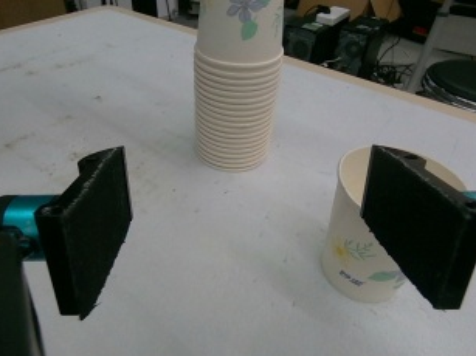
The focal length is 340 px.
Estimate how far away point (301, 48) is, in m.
1.57
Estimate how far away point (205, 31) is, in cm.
24.6
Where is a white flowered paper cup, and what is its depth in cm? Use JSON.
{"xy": [239, 25], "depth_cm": 22.9}
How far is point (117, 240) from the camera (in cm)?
9.7
